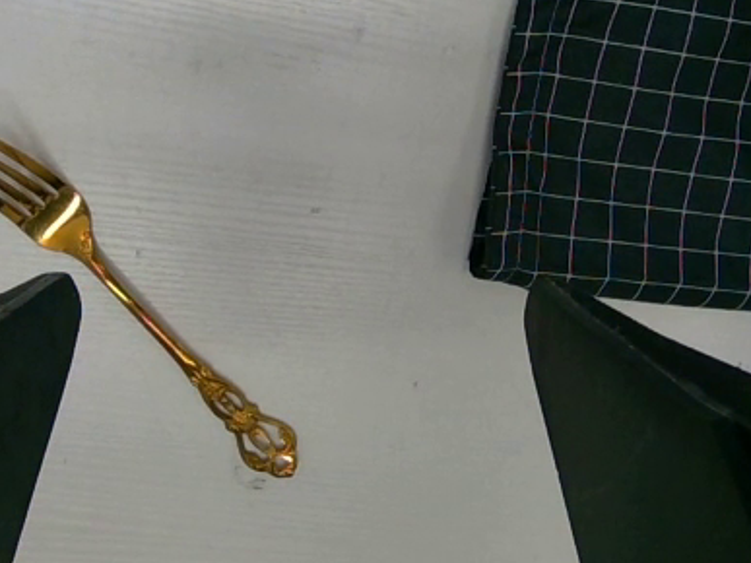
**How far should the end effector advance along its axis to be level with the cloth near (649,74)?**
Approximately 156 mm

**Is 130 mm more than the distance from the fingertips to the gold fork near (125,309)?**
No

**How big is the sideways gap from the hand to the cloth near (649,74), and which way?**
Right: 136 mm

